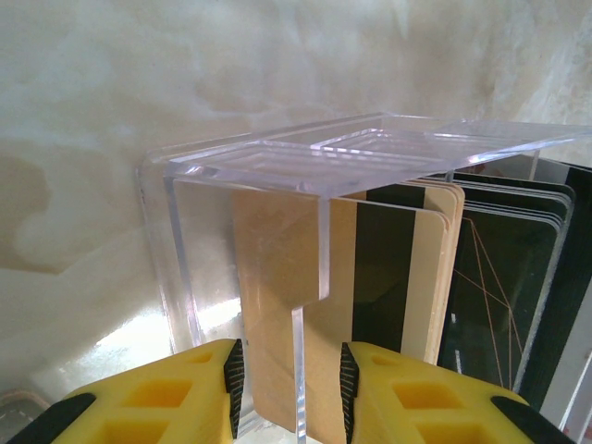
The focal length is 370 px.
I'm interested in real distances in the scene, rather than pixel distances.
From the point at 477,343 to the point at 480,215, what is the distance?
0.039 metres

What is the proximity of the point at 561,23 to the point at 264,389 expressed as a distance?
270 mm

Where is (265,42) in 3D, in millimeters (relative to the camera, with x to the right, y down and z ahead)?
(-7, -50, 99)

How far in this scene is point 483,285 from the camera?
9.4 centimetres

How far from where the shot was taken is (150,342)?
104mm

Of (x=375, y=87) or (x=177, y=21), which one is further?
(x=375, y=87)

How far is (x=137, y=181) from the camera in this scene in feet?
0.290

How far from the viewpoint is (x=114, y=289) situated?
92 mm

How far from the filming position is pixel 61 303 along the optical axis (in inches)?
3.36

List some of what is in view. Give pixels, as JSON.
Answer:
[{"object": "clear tray", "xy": [371, 148]}]

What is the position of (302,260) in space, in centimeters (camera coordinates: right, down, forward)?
(0.3, 0.8, 8.7)

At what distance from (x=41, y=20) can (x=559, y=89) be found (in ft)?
0.999

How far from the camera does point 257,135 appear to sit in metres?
0.106

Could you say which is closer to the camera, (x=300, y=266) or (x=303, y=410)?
(x=300, y=266)

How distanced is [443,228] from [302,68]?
0.065 metres

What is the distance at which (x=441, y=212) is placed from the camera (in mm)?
78

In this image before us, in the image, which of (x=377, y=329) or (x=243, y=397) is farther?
(x=243, y=397)

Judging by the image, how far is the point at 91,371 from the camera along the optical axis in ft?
0.311
